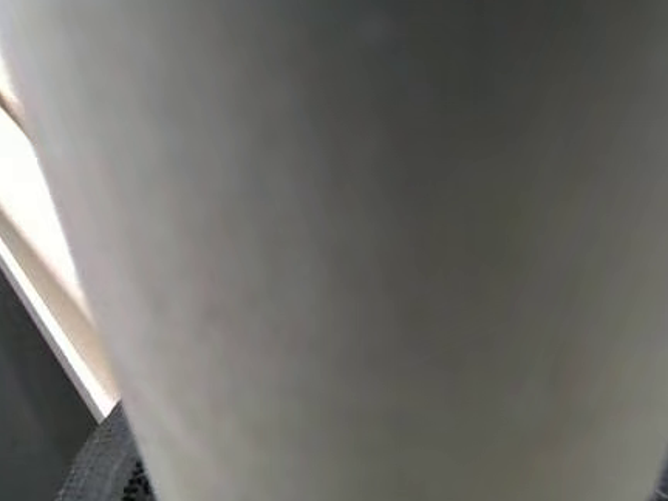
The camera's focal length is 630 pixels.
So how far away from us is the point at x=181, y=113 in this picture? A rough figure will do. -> Roughly 0.04 m from the viewpoint.
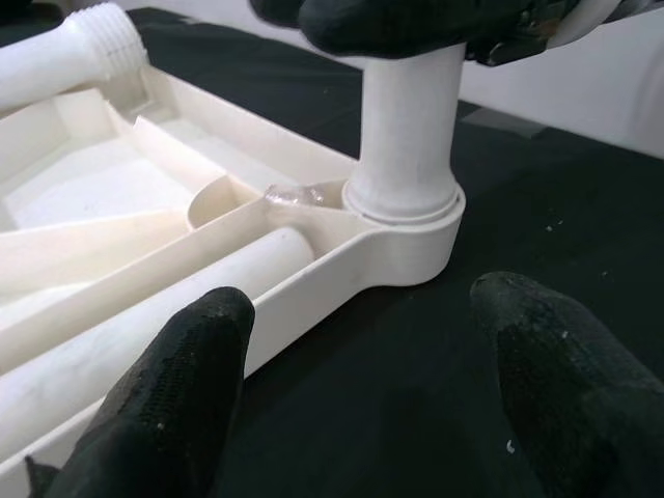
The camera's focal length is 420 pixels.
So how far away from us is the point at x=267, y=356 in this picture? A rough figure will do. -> Roughly 0.19 m from the viewpoint.
